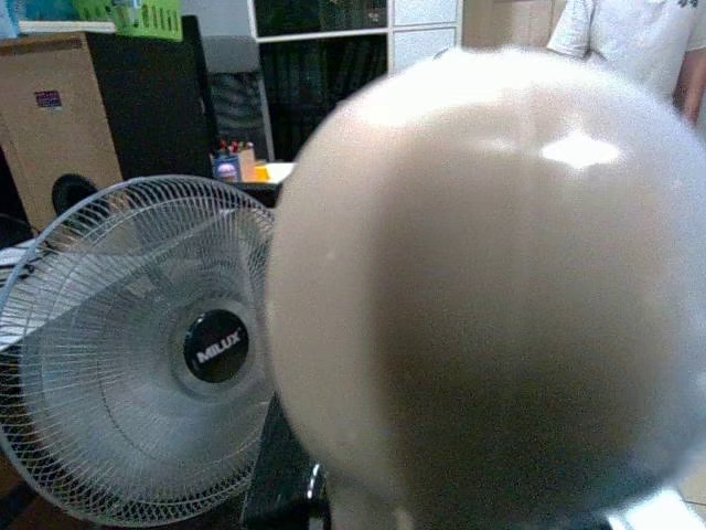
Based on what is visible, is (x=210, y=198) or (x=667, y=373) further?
(x=210, y=198)

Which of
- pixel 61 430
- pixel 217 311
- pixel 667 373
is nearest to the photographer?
pixel 667 373

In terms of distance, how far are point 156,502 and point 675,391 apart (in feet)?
2.21

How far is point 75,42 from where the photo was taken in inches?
25.32

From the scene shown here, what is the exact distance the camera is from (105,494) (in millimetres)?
535

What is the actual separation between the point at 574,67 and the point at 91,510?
0.67m

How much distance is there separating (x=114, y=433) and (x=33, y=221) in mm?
469

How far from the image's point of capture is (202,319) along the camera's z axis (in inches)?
23.72

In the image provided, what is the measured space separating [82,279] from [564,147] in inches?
23.63

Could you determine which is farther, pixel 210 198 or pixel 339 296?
pixel 210 198

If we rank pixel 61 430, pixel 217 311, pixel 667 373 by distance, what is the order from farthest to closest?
pixel 217 311 > pixel 61 430 > pixel 667 373

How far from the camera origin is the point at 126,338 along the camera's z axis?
0.55 meters

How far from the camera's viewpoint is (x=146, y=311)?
57.1cm

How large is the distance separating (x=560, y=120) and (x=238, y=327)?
0.62 metres

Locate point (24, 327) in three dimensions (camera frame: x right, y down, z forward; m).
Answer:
(-0.365, 0.069, 0.495)

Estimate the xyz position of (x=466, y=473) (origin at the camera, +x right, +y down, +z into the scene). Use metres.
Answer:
(0.013, 0.025, 0.054)

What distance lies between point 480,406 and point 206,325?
59.6 cm

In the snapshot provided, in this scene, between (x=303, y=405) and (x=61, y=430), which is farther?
(x=61, y=430)

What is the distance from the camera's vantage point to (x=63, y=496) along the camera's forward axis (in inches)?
20.14

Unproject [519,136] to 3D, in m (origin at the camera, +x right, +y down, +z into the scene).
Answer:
(0.017, -0.014, 0.047)

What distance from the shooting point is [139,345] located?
556 mm

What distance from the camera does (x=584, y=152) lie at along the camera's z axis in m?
0.05

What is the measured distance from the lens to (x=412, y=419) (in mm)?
52
